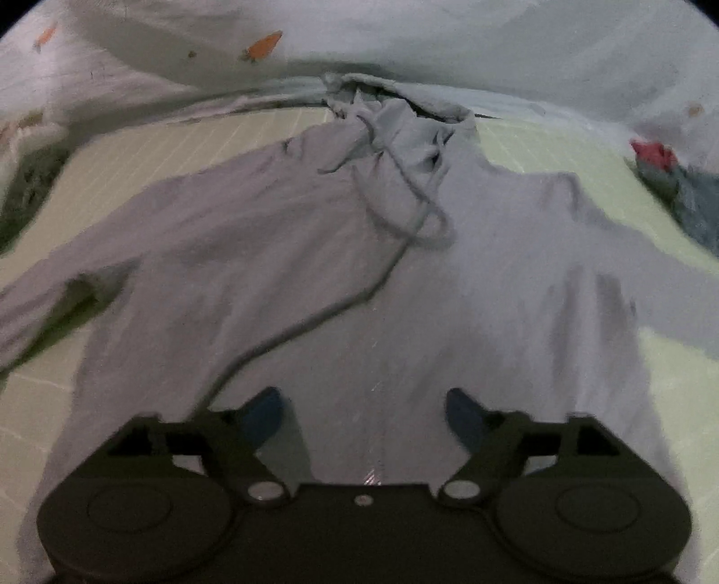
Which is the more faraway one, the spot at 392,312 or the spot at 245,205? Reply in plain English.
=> Ranking the spot at 392,312 and the spot at 245,205 by depth, the farther comes out as the spot at 245,205.
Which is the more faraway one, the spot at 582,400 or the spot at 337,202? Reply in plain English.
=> Ranking the spot at 582,400 and the spot at 337,202 by depth, the farther comes out as the spot at 337,202.
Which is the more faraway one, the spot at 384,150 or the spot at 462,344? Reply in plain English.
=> Ranking the spot at 384,150 and the spot at 462,344 by depth, the farther comes out as the spot at 384,150.
